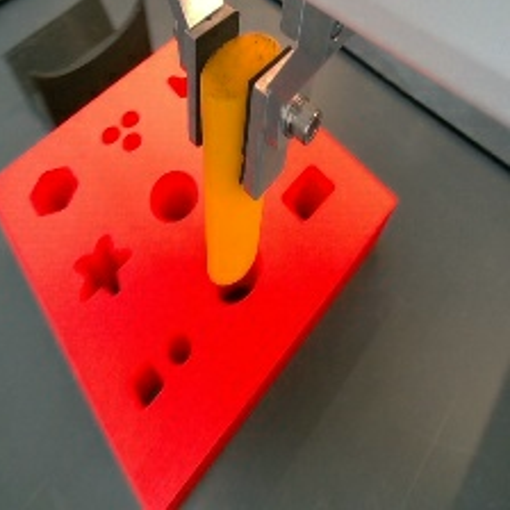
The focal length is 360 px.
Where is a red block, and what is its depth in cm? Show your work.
Location: (101, 217)
Opposite edges: (26, 154), (285, 358)
Apparent size = √((285 − 26)² + (358 − 154)²) = 330 px
True size ≈ 23.4 cm
Distance = focal length × true size ÷ apparent size = 360 × 23.4 ÷ 330 = 25.5 cm
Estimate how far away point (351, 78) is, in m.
0.384
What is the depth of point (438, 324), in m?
0.272
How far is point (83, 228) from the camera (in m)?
0.260
